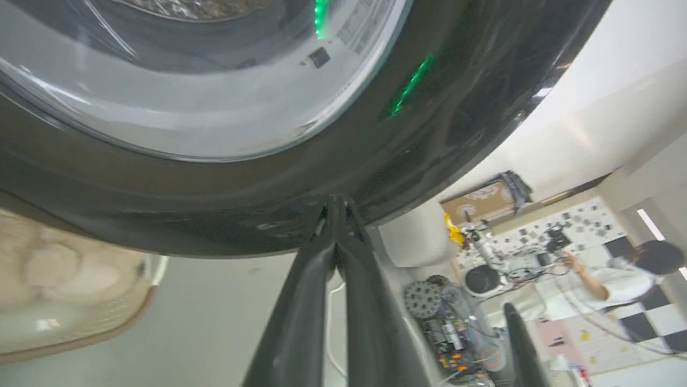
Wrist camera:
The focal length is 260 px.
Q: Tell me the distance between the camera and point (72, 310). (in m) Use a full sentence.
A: As far as I can tell, point (72, 310) is 0.323m from the camera.
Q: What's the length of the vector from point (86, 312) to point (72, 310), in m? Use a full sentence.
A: As the crow flies, point (86, 312) to point (72, 310) is 0.016m.
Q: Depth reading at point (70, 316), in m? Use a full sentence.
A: Looking through the camera, point (70, 316) is about 0.325m away.
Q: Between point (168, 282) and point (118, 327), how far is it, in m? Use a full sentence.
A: Point (118, 327) and point (168, 282) are 0.116m apart.
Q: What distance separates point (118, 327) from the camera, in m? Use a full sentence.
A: In camera coordinates, point (118, 327) has a depth of 0.346m.
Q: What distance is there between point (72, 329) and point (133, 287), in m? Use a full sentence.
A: The vector from point (72, 329) to point (133, 287) has a length of 0.085m.
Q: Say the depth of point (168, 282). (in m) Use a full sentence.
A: As far as I can tell, point (168, 282) is 0.459m from the camera.
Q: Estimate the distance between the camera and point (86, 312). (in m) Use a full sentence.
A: In this image, the depth of point (86, 312) is roughly 0.332m.
